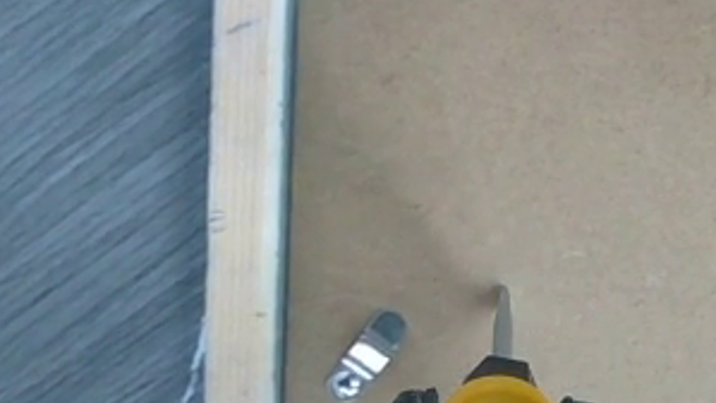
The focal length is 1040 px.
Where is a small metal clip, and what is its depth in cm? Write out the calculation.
Location: (372, 349)
Endpoints: (335, 397), (399, 317)
Apparent size = √((399 - 335)² + (397 - 317)²) = 102 px
Physical size ≈ 2.3 cm
Distance = focal length × physical size / apparent size = 1040 × 2.3 / 102 = 23.5 cm
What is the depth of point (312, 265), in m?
0.22
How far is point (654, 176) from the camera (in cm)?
22.8
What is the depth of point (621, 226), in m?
0.23
